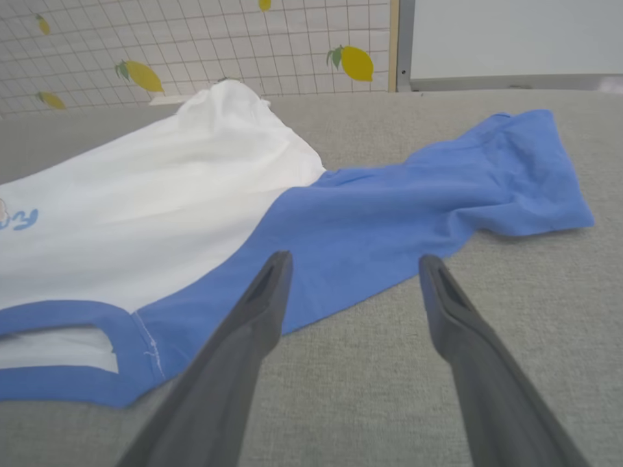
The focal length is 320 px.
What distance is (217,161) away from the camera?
278 mm

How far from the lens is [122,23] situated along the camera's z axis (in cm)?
81.1

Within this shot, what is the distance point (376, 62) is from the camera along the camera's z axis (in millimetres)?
797

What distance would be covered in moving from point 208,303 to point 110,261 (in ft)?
0.252

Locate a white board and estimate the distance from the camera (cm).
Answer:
(577,39), 82.6 cm

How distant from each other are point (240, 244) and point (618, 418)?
236 millimetres

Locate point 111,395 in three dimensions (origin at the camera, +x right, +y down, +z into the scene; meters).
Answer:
(-0.111, 0.091, 0.187)

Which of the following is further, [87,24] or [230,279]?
[87,24]

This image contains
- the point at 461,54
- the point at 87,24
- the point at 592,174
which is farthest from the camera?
the point at 461,54

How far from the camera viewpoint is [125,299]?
0.708 ft

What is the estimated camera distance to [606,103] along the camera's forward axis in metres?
0.320

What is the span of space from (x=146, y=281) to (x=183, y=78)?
856 millimetres

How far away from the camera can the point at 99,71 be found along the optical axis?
3.009ft

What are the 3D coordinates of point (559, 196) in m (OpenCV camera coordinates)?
(0.174, -0.026, 0.206)

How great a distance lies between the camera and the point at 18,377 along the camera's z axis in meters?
0.201

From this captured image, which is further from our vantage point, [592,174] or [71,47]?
[71,47]

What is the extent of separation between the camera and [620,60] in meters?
0.840

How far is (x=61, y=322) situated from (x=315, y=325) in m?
0.158
